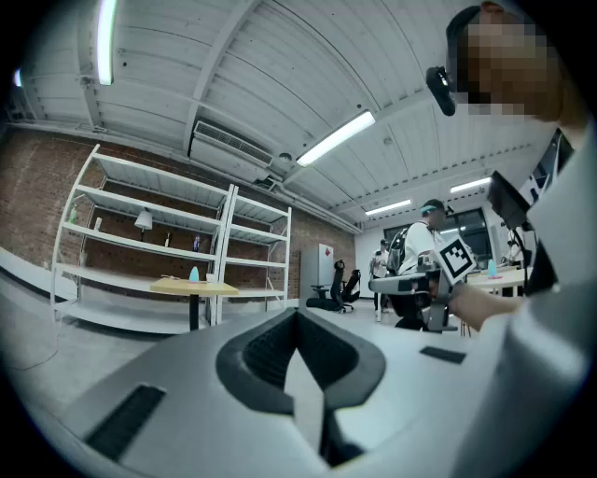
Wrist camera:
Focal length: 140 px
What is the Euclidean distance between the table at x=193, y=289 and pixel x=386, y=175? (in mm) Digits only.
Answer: 3616
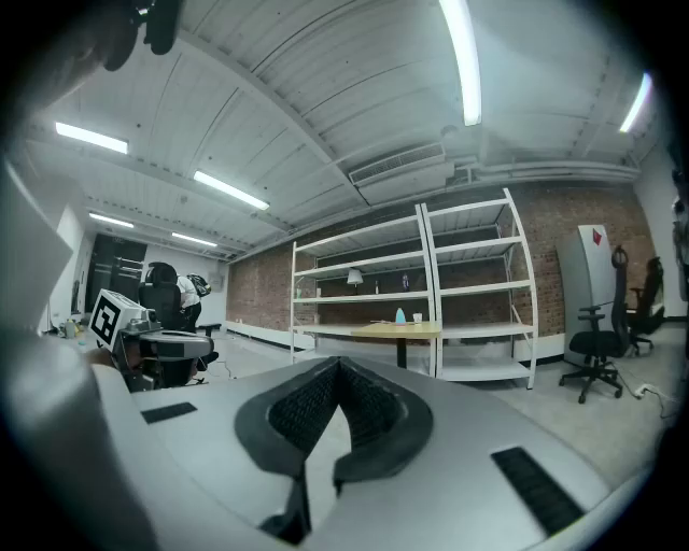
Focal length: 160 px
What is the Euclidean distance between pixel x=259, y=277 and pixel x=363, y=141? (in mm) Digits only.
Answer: 3931
